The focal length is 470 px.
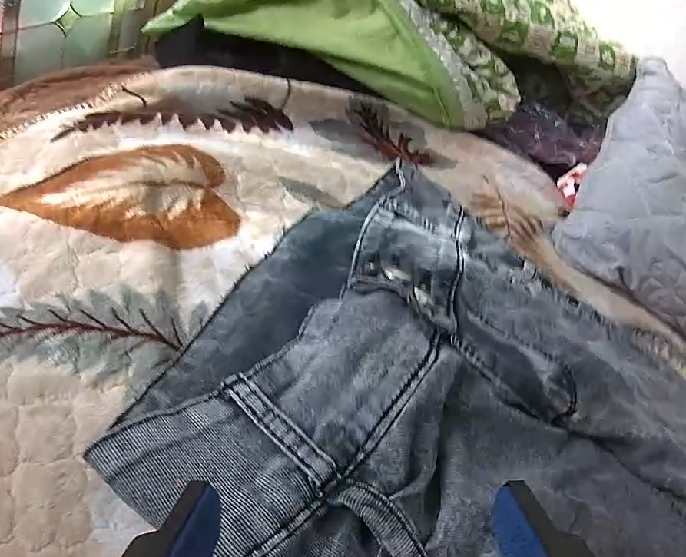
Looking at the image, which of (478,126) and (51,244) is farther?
(478,126)

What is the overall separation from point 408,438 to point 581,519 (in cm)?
12.1

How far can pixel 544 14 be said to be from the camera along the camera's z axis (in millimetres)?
515

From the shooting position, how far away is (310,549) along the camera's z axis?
0.149 metres

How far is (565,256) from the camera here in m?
0.495

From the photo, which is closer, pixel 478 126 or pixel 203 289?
pixel 203 289

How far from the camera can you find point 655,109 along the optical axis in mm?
520

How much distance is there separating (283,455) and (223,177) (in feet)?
0.718

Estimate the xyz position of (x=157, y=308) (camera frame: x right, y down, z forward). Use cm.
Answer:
(-9.2, 1.2, 22.3)

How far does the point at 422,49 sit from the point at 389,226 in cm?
29.1

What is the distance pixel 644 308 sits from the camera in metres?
0.502

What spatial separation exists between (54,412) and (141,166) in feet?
0.585

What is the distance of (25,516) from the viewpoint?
5.21 inches

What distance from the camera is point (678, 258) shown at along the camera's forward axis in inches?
17.64

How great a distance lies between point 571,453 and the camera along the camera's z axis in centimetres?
24.8

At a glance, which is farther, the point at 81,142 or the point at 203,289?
the point at 81,142

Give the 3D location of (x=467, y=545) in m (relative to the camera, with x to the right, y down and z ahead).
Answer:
(0.050, 0.104, 0.160)
